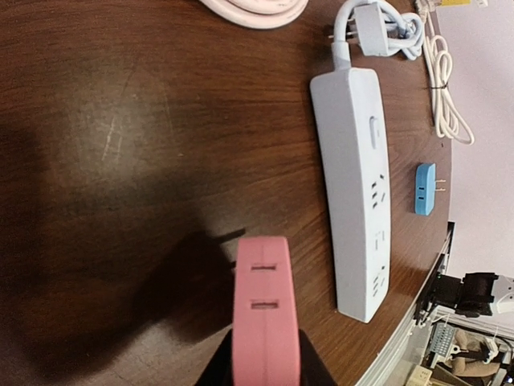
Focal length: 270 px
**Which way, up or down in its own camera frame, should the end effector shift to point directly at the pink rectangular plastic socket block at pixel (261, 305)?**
Up.

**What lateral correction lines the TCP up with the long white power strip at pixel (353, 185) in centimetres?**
Right: 4.8 cm.

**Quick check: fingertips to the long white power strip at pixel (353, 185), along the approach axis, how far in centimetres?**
Approx. 7.3 cm.

